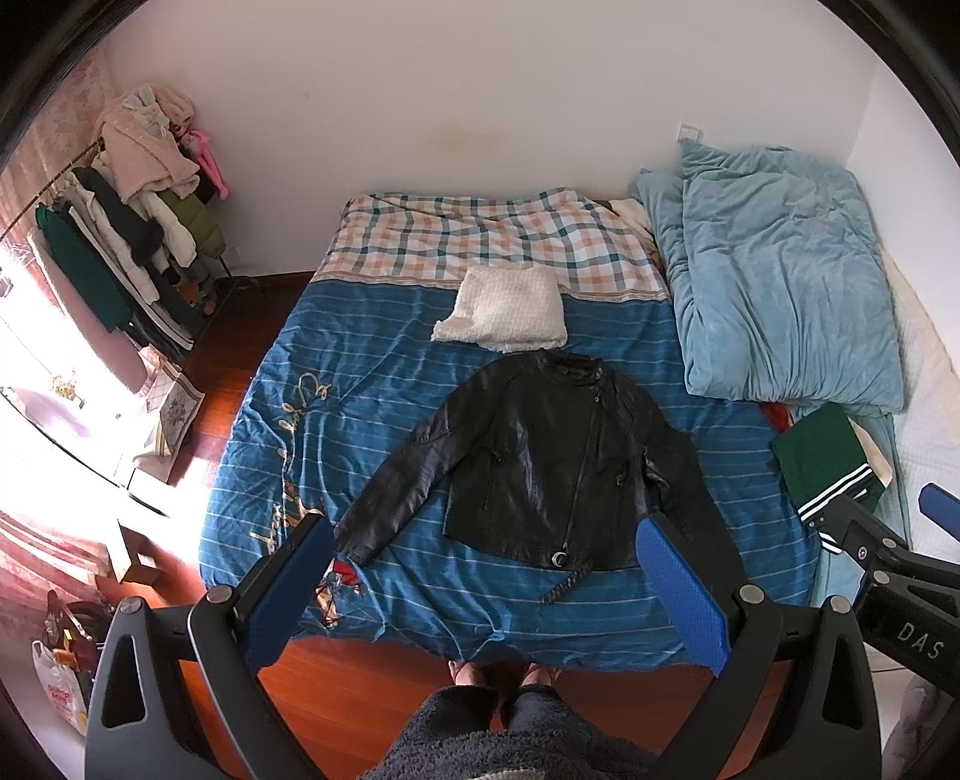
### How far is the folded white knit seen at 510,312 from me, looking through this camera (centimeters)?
84.7 cm

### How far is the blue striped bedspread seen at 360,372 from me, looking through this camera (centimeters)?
85.3 cm

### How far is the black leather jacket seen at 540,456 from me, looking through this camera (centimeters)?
73.8 cm

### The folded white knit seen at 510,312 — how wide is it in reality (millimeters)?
267 mm

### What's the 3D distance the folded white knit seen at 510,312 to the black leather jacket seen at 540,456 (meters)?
0.344 m

